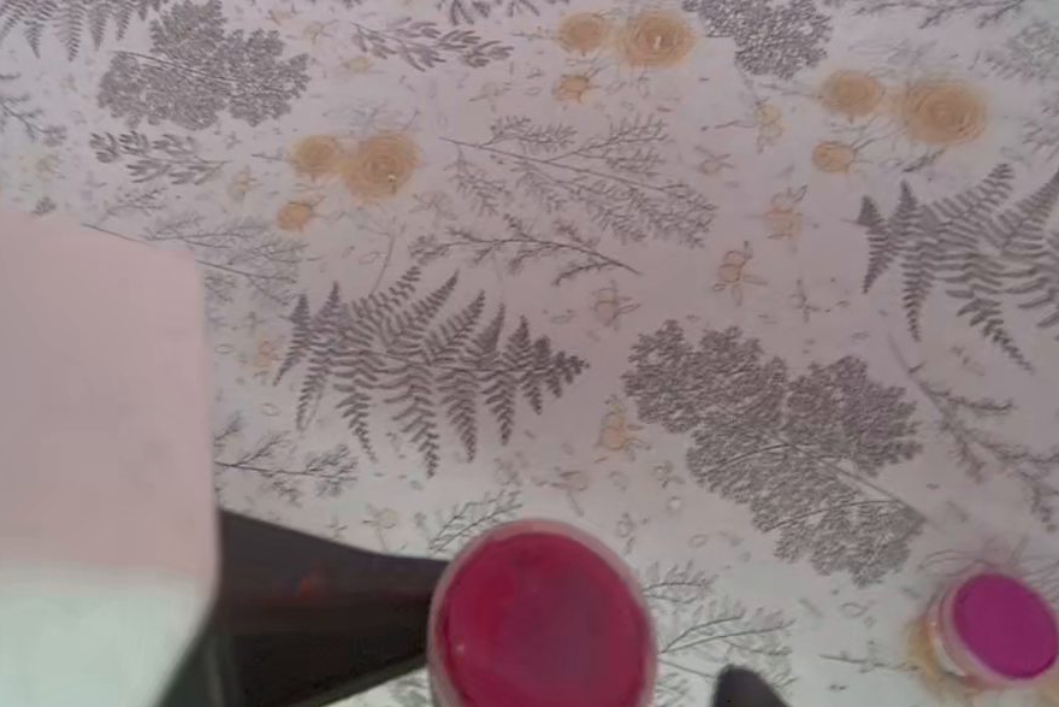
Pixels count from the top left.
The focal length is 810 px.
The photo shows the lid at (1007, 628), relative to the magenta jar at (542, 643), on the right.
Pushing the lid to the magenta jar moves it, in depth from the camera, closer
